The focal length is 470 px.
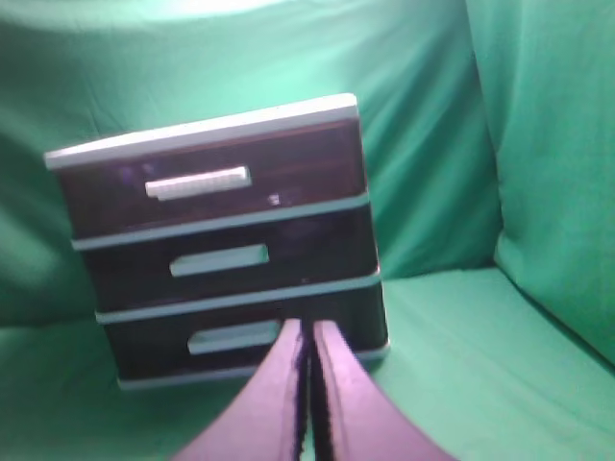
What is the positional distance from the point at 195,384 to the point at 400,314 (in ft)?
0.892

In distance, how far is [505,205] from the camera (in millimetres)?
691

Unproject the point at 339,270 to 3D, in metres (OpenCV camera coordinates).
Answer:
(0.033, 0.062, 0.511)

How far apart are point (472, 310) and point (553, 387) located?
169 millimetres

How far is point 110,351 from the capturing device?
2.208 ft

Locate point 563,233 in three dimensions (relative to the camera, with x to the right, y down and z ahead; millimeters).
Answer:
(275, 23, 514)

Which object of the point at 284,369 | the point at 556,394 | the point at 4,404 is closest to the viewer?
the point at 284,369

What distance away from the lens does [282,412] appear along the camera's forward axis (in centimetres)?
7.5

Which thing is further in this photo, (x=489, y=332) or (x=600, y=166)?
(x=489, y=332)

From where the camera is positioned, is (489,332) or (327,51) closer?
(489,332)

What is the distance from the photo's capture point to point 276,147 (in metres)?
0.470

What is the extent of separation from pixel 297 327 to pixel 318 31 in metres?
0.605

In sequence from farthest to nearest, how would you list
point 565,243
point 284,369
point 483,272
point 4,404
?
point 483,272 → point 4,404 → point 565,243 → point 284,369

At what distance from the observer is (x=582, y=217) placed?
47.6 cm

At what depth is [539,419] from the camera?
40.6 centimetres

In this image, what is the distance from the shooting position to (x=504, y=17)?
56.6 cm

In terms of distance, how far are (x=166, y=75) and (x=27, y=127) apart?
206 millimetres

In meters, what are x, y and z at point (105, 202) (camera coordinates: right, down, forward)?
(-0.215, -0.011, 0.500)

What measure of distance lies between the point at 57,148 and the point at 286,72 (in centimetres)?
34.6

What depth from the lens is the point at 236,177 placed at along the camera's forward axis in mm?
479

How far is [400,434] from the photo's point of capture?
2.77 inches

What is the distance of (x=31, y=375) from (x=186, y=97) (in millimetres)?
442

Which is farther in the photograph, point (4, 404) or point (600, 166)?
point (4, 404)
